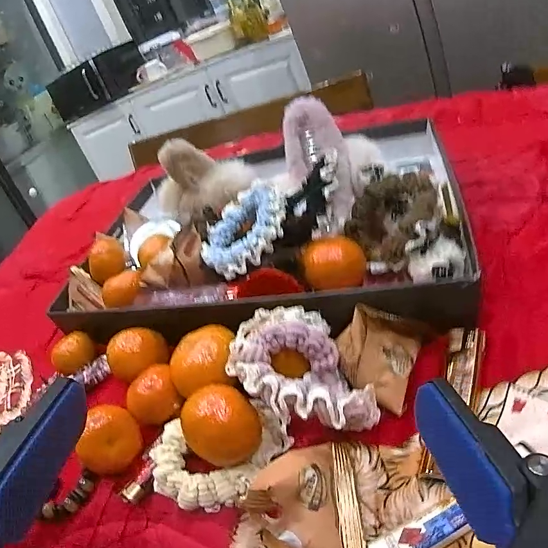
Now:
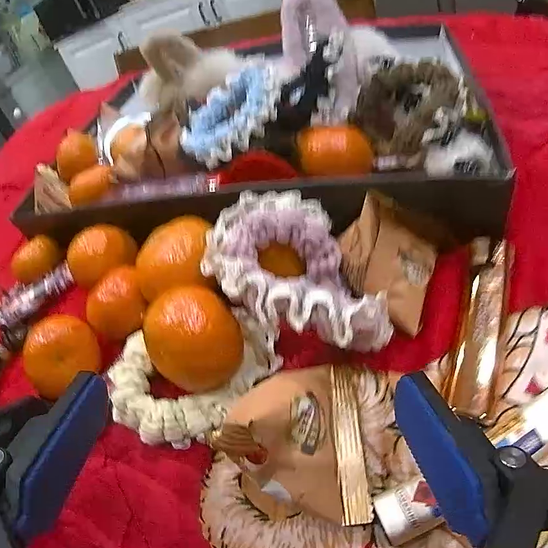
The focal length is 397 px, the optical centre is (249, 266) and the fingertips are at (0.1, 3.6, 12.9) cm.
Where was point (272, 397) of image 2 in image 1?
[285, 468]
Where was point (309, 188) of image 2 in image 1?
[311, 299]
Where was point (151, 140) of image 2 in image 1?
[177, 254]
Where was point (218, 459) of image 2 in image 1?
[243, 519]
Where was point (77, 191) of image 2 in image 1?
[110, 293]
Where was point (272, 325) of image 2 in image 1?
[283, 414]
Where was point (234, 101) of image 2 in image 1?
[246, 216]
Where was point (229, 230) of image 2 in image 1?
[247, 340]
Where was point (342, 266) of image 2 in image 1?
[339, 362]
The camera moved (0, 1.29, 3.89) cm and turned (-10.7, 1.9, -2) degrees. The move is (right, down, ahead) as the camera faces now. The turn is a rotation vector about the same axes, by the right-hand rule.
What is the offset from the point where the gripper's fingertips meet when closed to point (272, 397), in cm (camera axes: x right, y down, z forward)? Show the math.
Same point in image 1: (285, 468)
Lens distortion: too large to triangulate
Estimated depth: about 10.9 cm
Right of the camera = (x - centre x) * depth / focal length = (272 - 249) * 10.9 / 397 = 0.6 cm
Down from the camera = (y - centre y) * depth / focal length = (397 - 266) * 10.9 / 397 = 3.6 cm
From the fingertips = (right, down, depth) - fingertips = (0.6, 3.6, 10.9) - (0.1, 3.6, 12.9) = (0.5, 0.0, -2.0) cm
Would the fingertips close on that exact spot? yes
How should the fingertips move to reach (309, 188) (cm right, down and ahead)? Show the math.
Same point in image 1: (311, 299)
Lens distortion: small
With the camera's turn undone = (311, 299) rotated by (10.7, -1.9, 2) degrees = (298, 227)
Parallax in y = 227 - 188 = 39 px
Pixels from centre = 227 - 266 = -39 px
Depth = (focal length * move down - pixels from centre * move ahead) / parallax = (397 * 1.29 - (-39) * 3.89) / 39 = (512.13 - (-151.71)) / 39 = 663.84 / 39 = 17.0 cm
Right of the camera = (x - centre x) * depth / focal length = (309 - 249) * 17.0 / 397 = 2.6 cm
Down from the camera = (y - centre y) * depth / focal length = (188 - 266) * 17.0 / 397 = -3.3 cm
From the fingertips = (right, down, depth) - fingertips = (2.6, -3.3, 17.0) - (0.1, 3.6, 12.9) = (2.5, -6.9, 4.1) cm
Would the fingertips close on that exact spot? no
